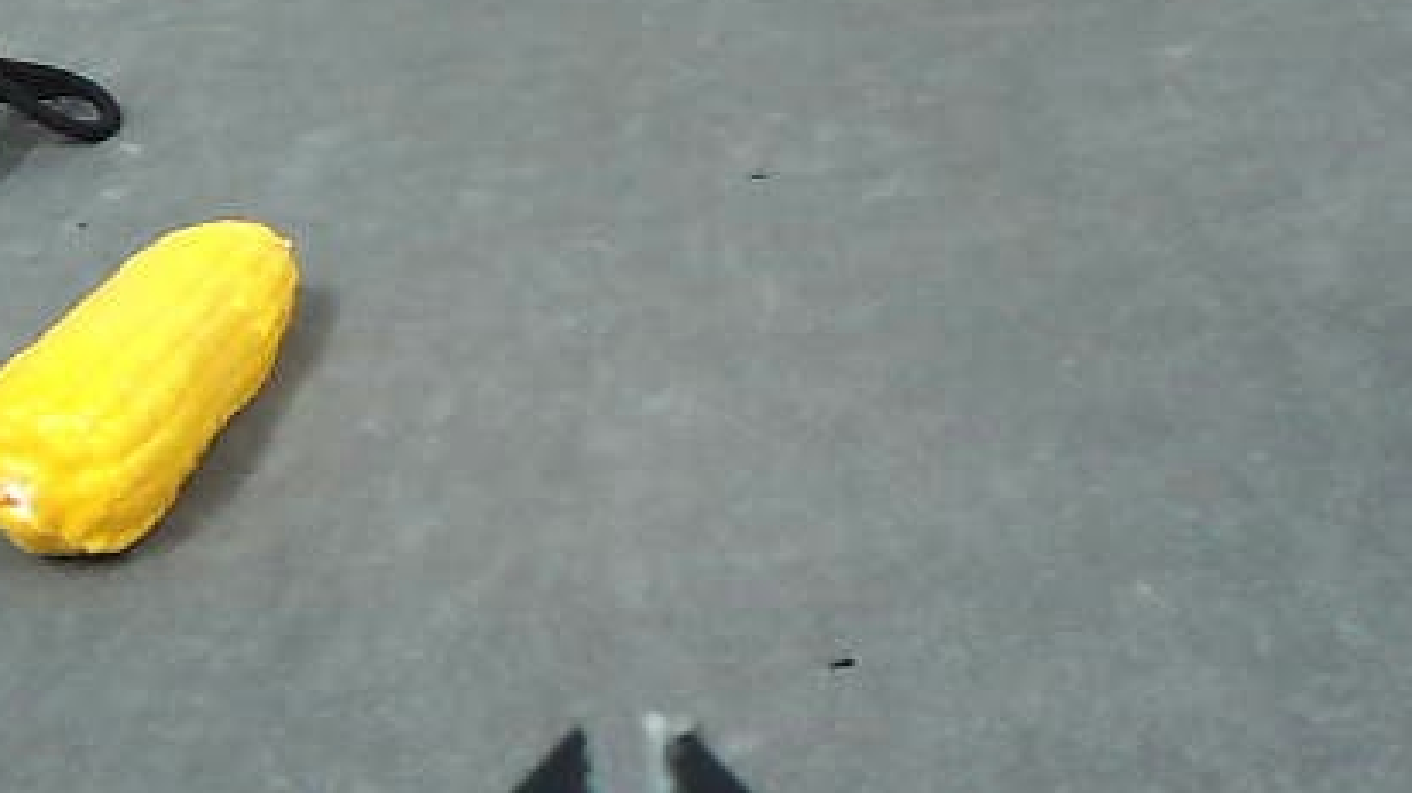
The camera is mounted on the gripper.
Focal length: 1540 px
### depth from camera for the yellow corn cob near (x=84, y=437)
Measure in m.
0.333

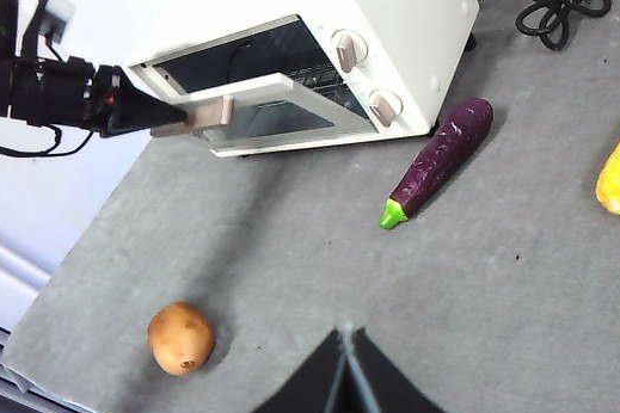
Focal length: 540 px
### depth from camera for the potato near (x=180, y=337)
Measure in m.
0.553

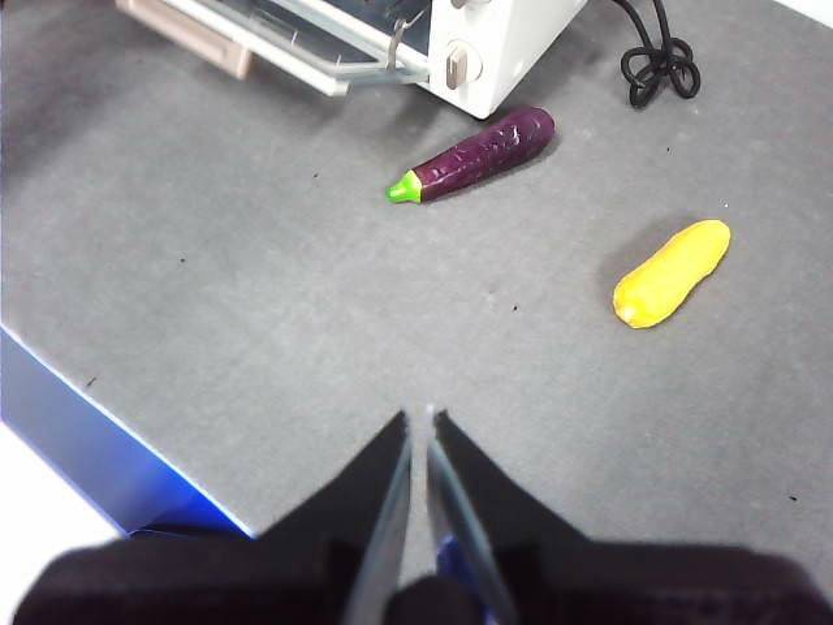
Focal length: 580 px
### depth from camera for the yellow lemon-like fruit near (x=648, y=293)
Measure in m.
0.453

